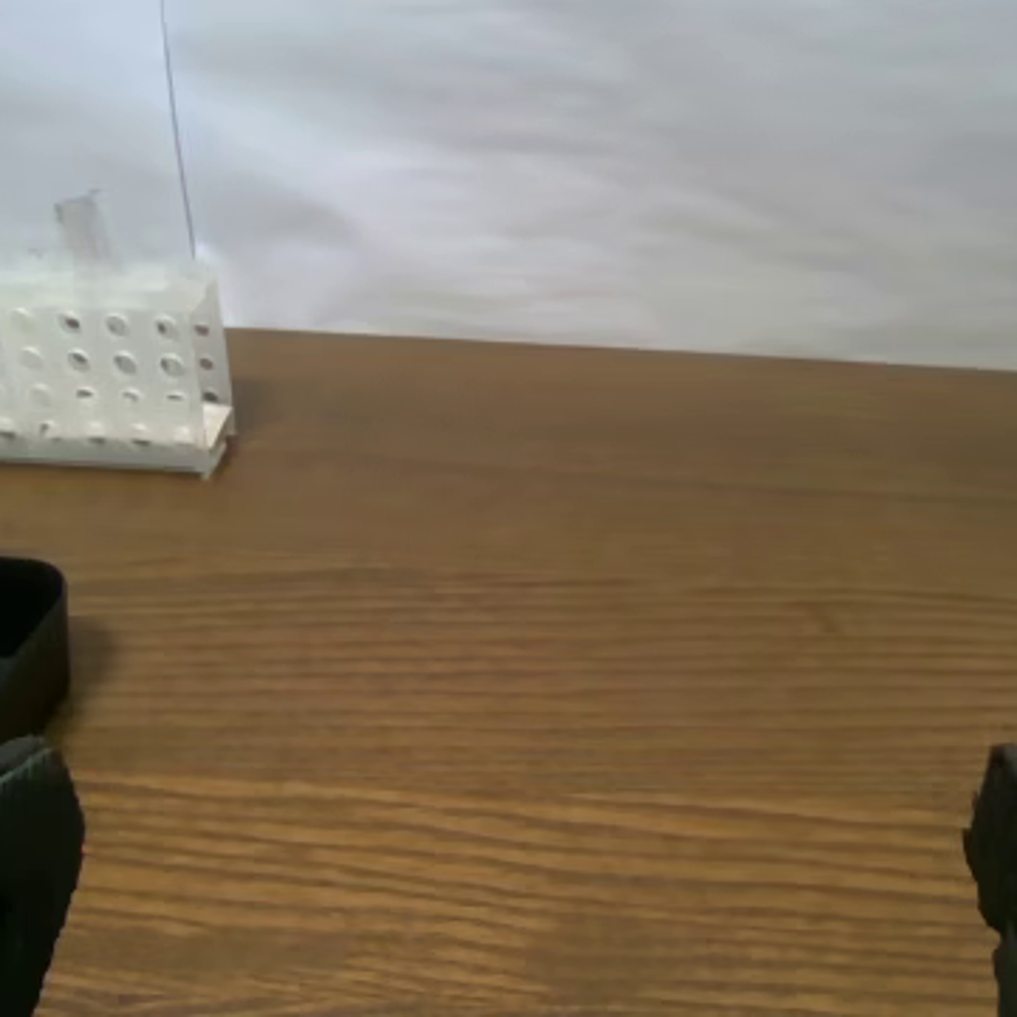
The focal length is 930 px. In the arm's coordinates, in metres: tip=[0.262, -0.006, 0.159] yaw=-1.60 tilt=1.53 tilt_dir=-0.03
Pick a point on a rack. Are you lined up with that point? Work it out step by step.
Rack: pixel (18, 360)
Going straight down, the gripper lands: below the image
Offset right in the image ≈ -0.240 m
Offset up in the image ≈ 0.339 m
Image right, in the arm's axes = (cos(yaw), sin(yaw)) = (cos(-1.60), sin(-1.60)) = (-0.029, -1.000)
Image up, in the arm's axes = (-sin(yaw), cos(yaw)) = (1.000, -0.029)
Move = offset right * image right + offset up * image up = -0.240 * (-0.029, -1.000) + 0.339 * (1.000, -0.029) = (0.346, 0.230) m
Target = tip + move = (0.262, -0.006) + (0.346, 0.230) = (0.608, 0.224) m
Distance to move = sqrt(0.346^2 + 0.230^2) = 0.415 m
Lined up (within 0.02 m)? 0.415 >= 0.02, so no
